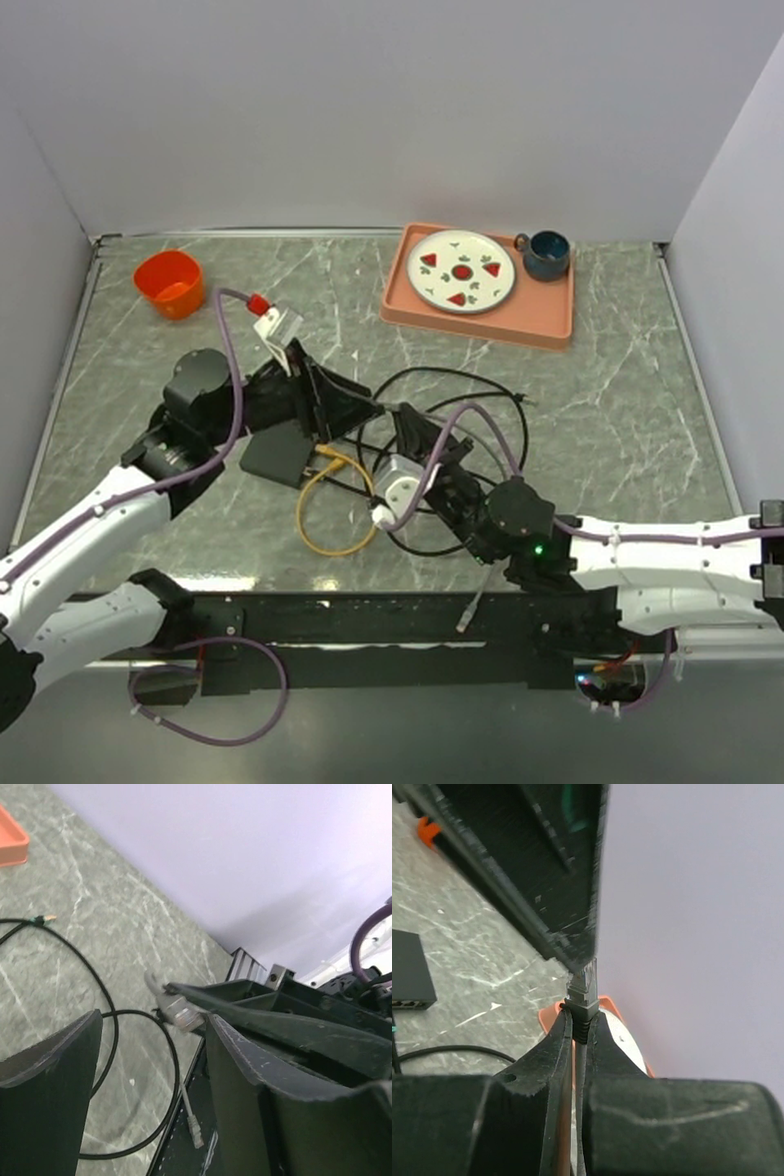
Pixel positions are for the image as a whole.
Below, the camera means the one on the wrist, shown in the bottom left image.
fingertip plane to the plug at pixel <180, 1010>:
0.016 meters.
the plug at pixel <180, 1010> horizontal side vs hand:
Right.
